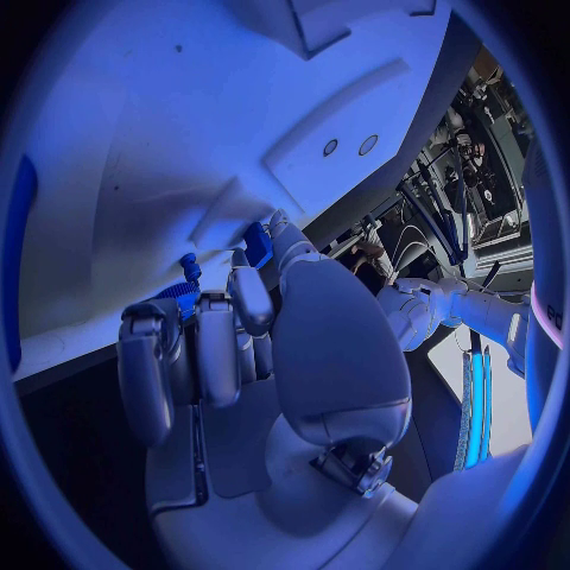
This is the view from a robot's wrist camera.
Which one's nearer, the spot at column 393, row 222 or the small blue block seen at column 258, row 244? Going with the small blue block seen at column 258, row 244.
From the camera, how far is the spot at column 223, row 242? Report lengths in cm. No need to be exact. 12 centimeters.
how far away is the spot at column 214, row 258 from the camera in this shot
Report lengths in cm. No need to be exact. I'd estimate 15 centimeters.
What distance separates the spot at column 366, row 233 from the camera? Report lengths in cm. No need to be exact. It's about 135 centimeters away.
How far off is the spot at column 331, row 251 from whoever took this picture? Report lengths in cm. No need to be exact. The spot at column 331, row 251 sits about 159 centimeters away.
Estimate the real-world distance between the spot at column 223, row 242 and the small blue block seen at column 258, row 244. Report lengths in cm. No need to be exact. About 3 centimeters.
